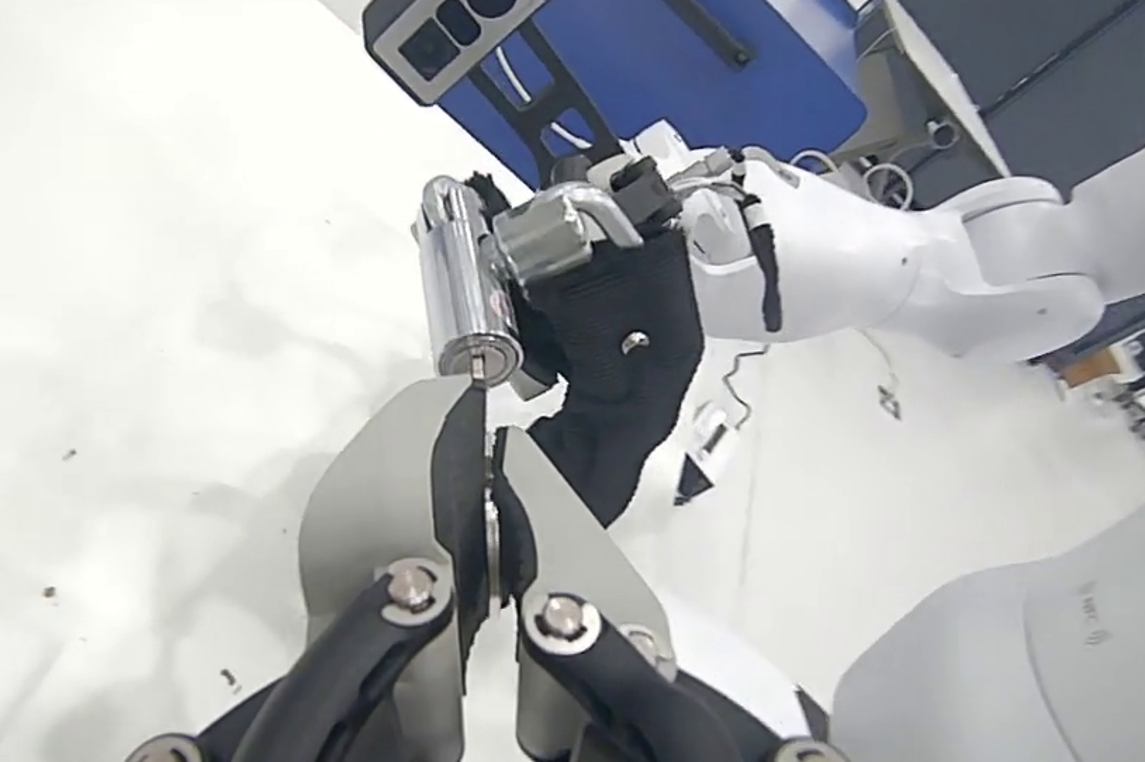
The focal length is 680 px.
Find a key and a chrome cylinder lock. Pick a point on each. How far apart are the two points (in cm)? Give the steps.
Key: pixel (493, 534), depth ≈ 11.9 cm
Chrome cylinder lock: pixel (467, 284), depth ≈ 14.9 cm
Offset across the image ≈ 5.1 cm
Depth offset = 14.9 - 11.9 = 3.0 cm
Total distance = sqrt(offset across the image^2 + depth offset^2) = sqrt(5.1^2 + 3.0^2) = 5.9 cm
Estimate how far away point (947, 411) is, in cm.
284.7
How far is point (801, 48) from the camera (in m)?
0.673
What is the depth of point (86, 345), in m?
0.332
